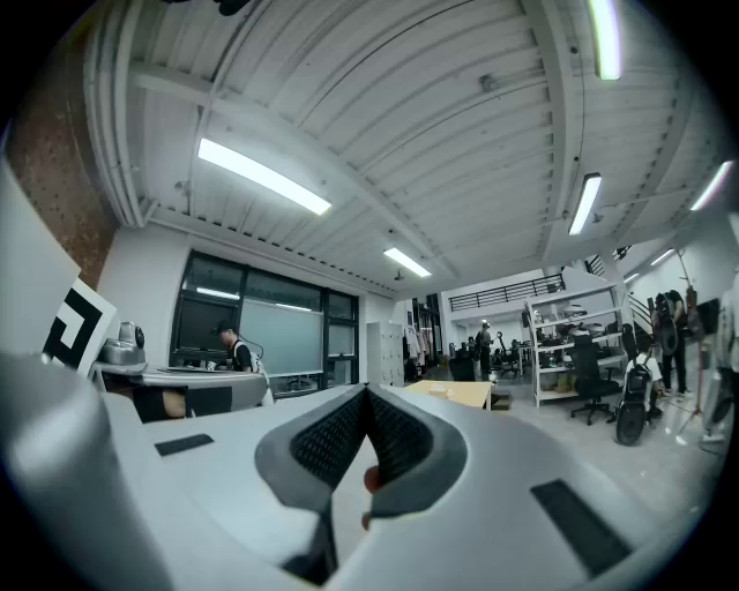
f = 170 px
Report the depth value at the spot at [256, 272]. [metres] Approximately 2.7m
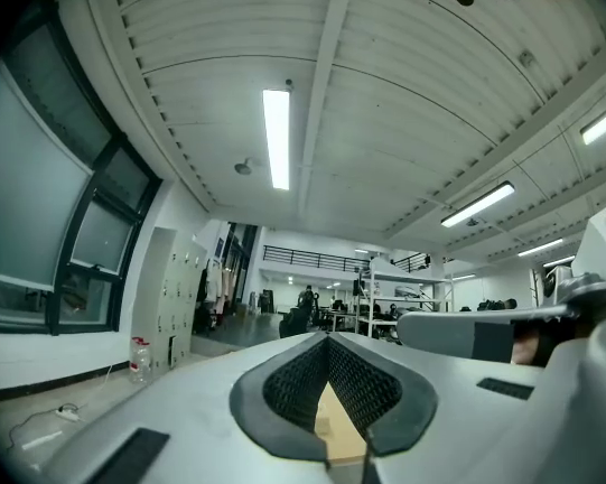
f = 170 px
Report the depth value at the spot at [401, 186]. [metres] Approximately 2.0m
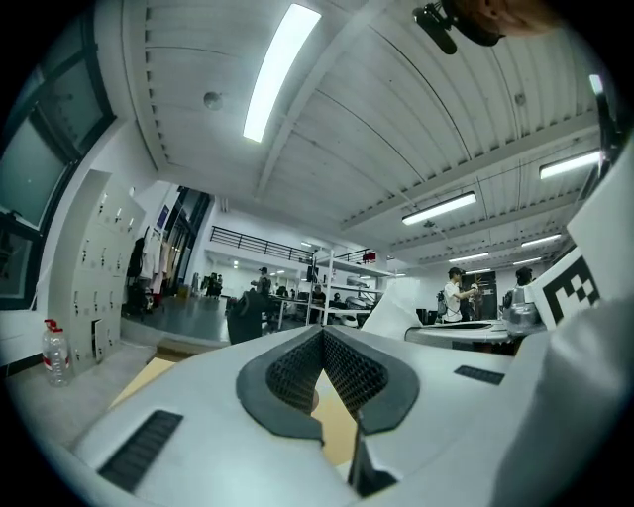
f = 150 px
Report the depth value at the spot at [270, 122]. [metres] Approximately 1.2m
